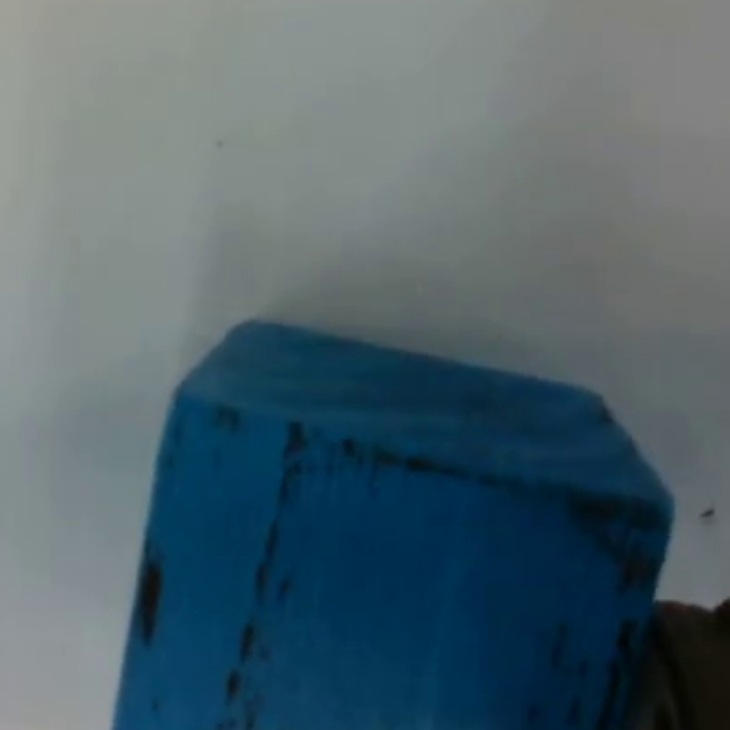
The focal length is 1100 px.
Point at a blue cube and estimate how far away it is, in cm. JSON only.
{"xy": [385, 589], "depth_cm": 10.4}
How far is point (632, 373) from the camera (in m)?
0.15
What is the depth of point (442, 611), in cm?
10.4
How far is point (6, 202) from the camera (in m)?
0.15
